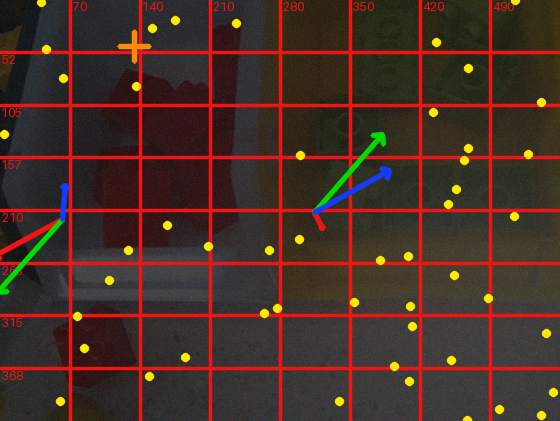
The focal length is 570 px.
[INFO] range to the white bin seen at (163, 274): 26cm
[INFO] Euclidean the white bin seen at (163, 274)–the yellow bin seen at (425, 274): 12cm
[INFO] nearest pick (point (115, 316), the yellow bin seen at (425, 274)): the yellow bin seen at (425, 274)
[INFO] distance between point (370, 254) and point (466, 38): 12cm
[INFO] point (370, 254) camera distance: 24cm
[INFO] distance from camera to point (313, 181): 28cm
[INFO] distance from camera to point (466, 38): 29cm
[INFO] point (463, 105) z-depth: 28cm
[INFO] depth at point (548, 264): 22cm
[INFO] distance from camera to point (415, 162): 29cm
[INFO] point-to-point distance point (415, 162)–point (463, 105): 3cm
